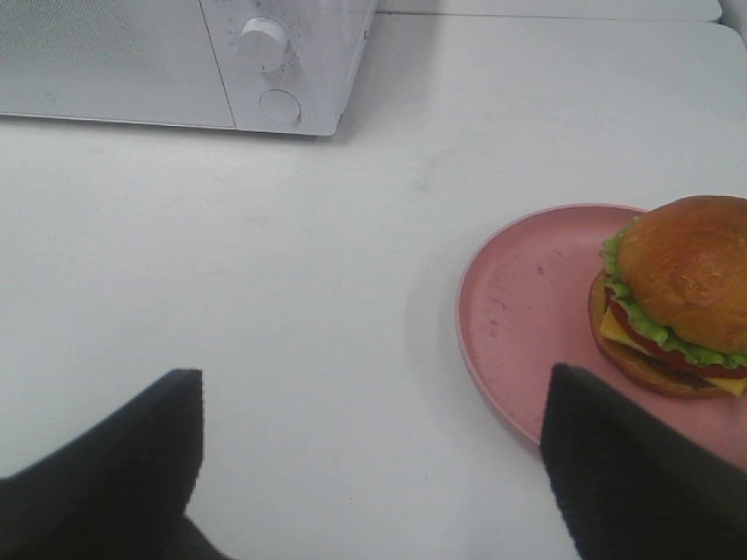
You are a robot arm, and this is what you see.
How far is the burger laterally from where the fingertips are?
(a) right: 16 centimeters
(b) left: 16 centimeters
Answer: (a)
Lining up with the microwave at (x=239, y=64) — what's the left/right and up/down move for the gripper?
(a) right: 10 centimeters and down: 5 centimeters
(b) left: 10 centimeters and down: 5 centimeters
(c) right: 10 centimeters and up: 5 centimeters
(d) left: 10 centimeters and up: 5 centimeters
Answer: (d)
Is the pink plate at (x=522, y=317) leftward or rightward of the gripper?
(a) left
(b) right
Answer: (b)
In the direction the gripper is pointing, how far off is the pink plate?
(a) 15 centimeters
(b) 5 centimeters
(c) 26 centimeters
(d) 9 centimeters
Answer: (c)
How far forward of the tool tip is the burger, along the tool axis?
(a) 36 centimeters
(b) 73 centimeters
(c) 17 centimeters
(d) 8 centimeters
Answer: (c)
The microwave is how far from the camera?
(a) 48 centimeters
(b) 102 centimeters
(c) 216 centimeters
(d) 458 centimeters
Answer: (a)
